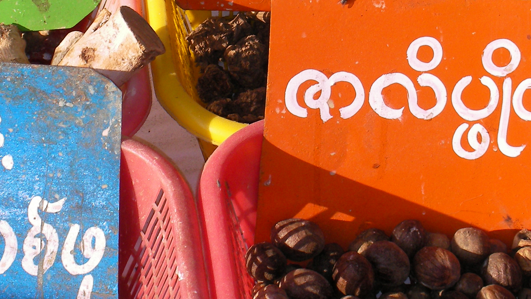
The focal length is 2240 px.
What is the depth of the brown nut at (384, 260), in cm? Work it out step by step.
Edges: (376, 241), (399, 285)
Actual size ≈ 2.8 cm
Apparent size = √((399 − 376)² + (285 − 241)²) = 50 px
Distance from the camera = focal length × actual size / apparent size = 2240 × 2.8 / 50 = 125.4 cm
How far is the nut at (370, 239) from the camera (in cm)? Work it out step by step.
Edges: (348, 249), (384, 232)
Actual size ≈ 2.3 cm
Apparent size = √((384 − 348)² + (249 − 232)²) = 40 px
Distance from the camera = focal length × actual size / apparent size = 2240 × 2.3 / 40 = 128.8 cm
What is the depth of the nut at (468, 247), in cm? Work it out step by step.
Edges: (450, 247), (490, 247)
Actual size ≈ 2.3 cm
Apparent size = 490 − 450 = 40 px
Distance from the camera = focal length × actual size / apparent size = 2240 × 2.3 / 40 = 128.8 cm
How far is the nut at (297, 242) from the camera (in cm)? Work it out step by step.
Edges: (271, 239), (325, 239)
Actual size ≈ 3.0 cm
Apparent size = 325 − 271 = 54 px
Distance from the camera = focal length × actual size / apparent size = 2240 × 3.0 / 54 = 124.4 cm
